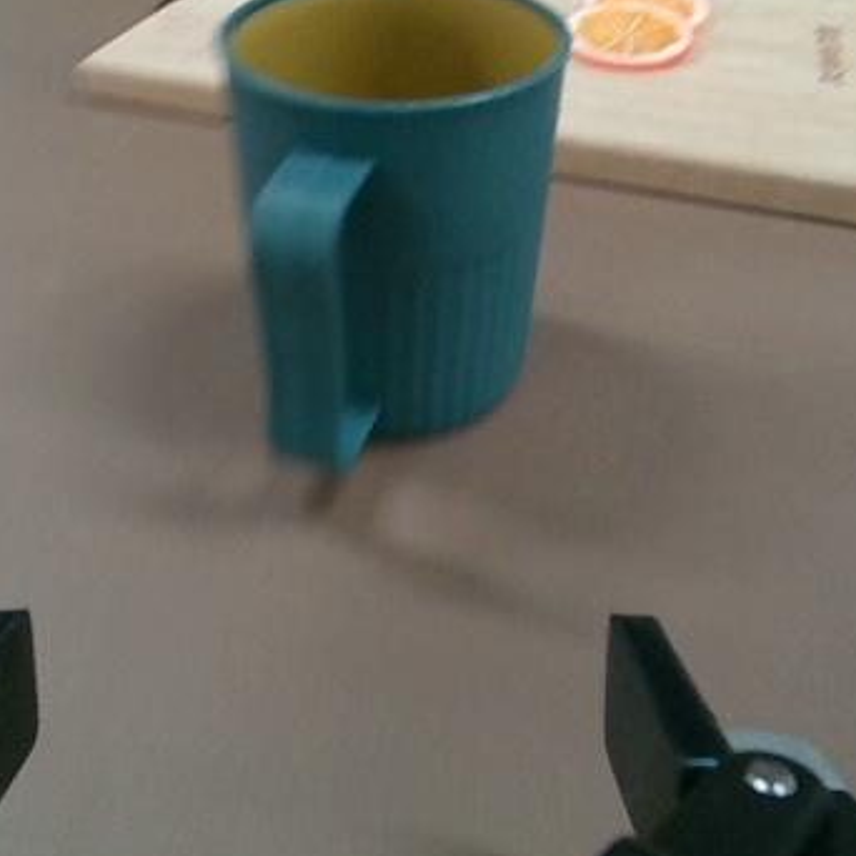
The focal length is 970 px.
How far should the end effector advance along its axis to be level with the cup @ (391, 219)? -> 0.051 m
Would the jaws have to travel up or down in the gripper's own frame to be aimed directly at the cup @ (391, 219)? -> up
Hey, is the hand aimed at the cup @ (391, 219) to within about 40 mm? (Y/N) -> N
